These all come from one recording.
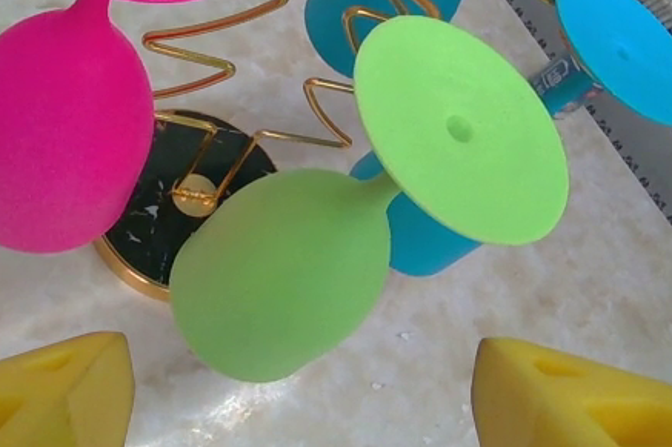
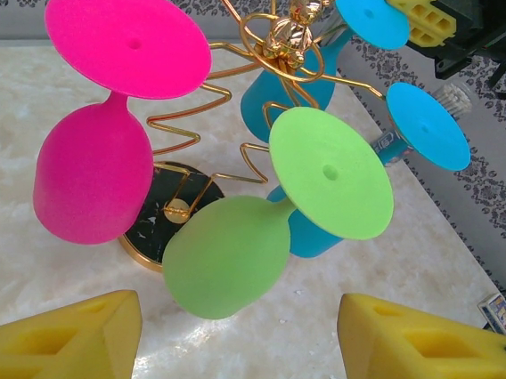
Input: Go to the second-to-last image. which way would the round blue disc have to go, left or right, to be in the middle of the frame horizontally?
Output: left
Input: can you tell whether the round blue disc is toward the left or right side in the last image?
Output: right
